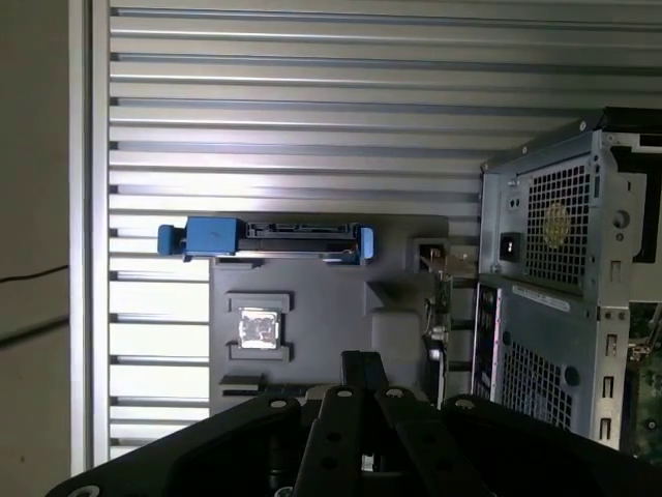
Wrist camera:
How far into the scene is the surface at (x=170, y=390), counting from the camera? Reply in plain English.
The camera is 38.1 centimeters from the surface at (x=170, y=390).
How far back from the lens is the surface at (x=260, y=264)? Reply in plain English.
36.3 centimeters or so.
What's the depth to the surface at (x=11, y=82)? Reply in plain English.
I'd estimate 115.0 centimeters.
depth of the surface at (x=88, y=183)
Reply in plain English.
It's 37.5 centimeters away.
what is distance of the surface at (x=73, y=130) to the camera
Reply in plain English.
36.7 centimeters, roughly.
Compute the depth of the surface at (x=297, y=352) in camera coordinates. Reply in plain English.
It's roughly 37.1 centimeters from the lens.
